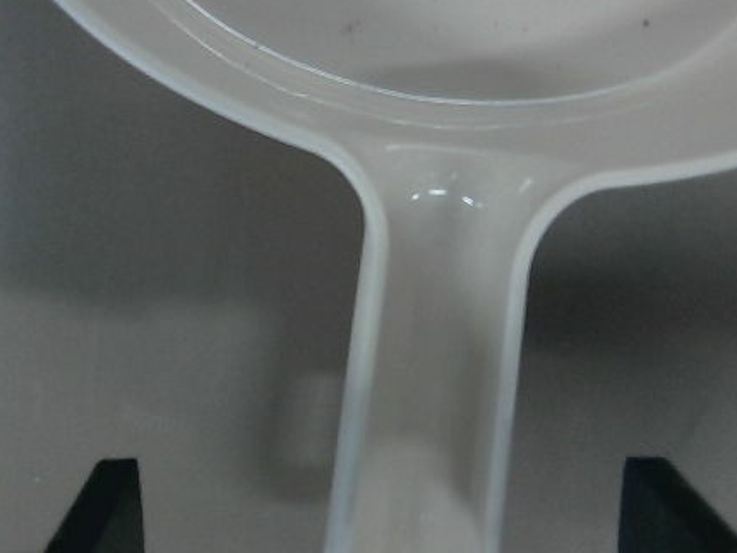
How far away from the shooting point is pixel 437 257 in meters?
0.177

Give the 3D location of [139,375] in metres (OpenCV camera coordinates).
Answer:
(-0.064, 0.028, 0.223)

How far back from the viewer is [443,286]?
0.587 ft

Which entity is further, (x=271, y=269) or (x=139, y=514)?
(x=271, y=269)

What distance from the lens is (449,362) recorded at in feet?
0.600

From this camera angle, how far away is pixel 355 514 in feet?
0.585

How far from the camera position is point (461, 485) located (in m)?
0.187

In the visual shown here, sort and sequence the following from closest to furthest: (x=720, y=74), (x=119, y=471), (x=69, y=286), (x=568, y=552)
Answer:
(x=119, y=471) → (x=720, y=74) → (x=69, y=286) → (x=568, y=552)

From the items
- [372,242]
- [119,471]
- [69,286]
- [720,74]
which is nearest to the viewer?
[119,471]

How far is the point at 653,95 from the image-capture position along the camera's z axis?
0.670 ft

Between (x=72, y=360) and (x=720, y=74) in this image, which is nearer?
(x=720, y=74)

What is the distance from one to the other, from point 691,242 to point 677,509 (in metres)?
0.115

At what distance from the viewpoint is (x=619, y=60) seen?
20.7 centimetres

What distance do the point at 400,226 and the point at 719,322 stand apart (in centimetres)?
10.8

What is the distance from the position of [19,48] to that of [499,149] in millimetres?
125

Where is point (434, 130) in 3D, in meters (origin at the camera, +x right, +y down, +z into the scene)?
(0.016, -0.035, 0.192)

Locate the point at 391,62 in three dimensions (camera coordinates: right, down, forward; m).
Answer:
(0.006, -0.054, 0.204)

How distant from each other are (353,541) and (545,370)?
80mm

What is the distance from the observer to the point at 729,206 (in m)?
0.220

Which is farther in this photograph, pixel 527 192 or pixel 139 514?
pixel 527 192

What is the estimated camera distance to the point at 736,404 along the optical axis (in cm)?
23.3

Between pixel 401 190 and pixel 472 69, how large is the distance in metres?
0.051

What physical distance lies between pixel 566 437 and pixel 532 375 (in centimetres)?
2.2
